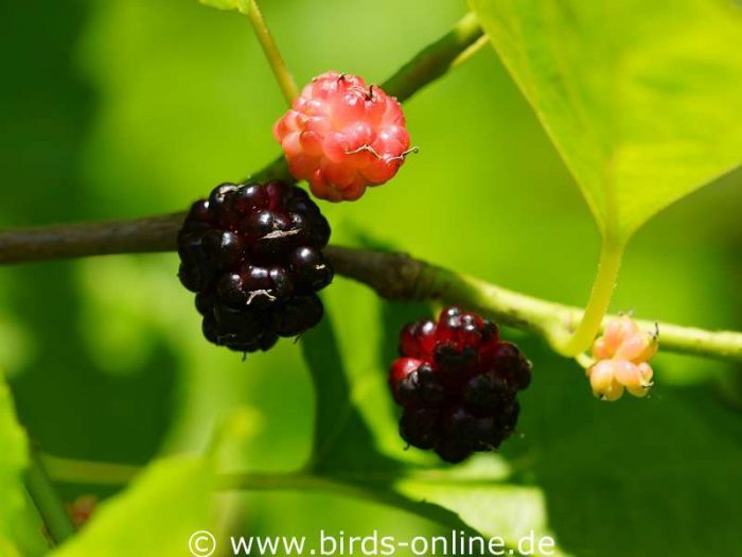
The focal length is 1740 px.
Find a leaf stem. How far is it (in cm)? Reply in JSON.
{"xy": [593, 305], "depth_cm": 14.4}
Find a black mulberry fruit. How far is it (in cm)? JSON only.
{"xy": [254, 262], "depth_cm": 14.8}
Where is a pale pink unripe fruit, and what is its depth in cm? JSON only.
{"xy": [342, 136], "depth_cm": 14.5}
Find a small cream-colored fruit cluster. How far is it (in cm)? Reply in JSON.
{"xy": [622, 360], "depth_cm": 14.6}
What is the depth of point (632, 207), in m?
0.135
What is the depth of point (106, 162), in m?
0.209
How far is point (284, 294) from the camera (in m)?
0.146
